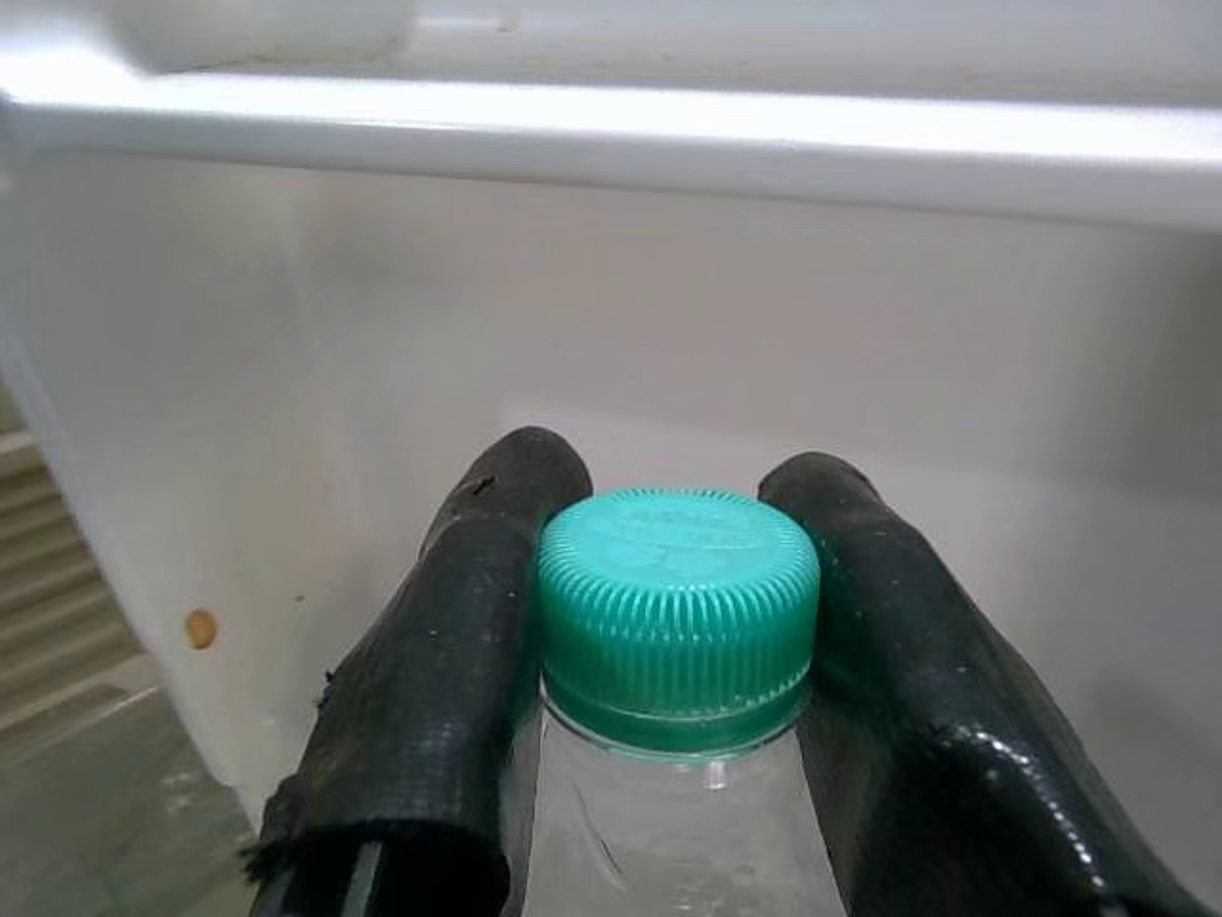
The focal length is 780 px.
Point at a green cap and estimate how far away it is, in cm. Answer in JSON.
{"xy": [680, 593], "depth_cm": 6.7}
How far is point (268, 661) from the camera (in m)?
0.28
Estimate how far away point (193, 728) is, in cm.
26.8
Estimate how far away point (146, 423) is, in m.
0.23
